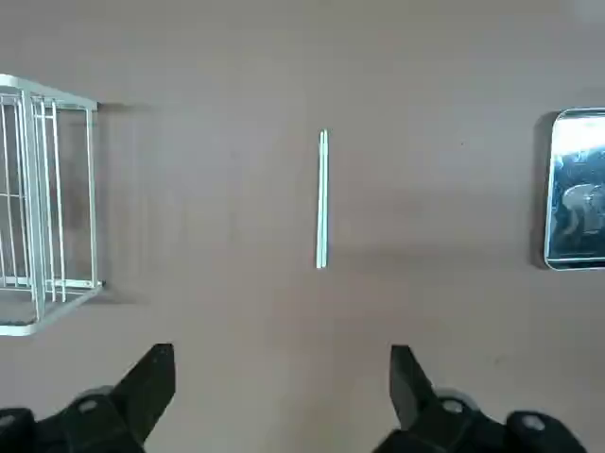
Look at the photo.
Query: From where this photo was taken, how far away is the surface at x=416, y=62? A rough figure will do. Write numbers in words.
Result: fifty-eight centimetres
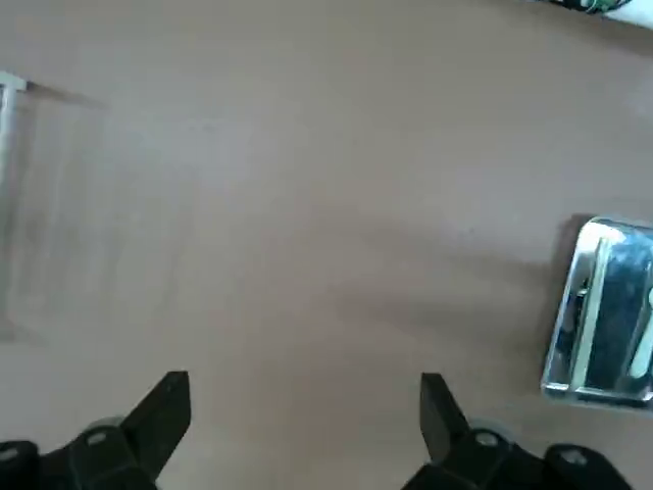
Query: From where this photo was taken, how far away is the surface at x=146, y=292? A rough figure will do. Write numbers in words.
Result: fifty-three centimetres
